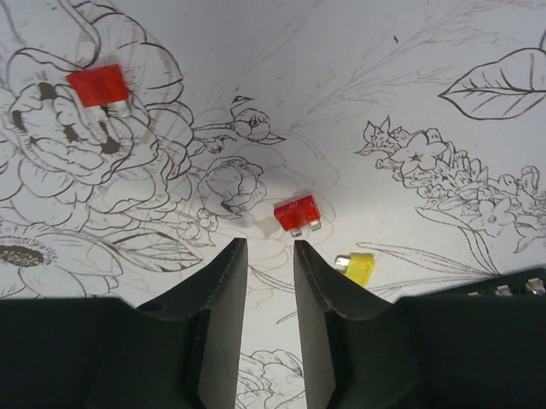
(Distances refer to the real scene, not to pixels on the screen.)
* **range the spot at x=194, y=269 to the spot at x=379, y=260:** 9.6 cm
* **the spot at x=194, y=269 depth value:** 17.5 cm
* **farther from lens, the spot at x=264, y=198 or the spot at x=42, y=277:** The spot at x=42, y=277
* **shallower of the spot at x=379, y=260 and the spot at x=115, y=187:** The spot at x=115, y=187
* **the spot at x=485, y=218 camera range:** 15.8 cm
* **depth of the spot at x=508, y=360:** 3.0 cm
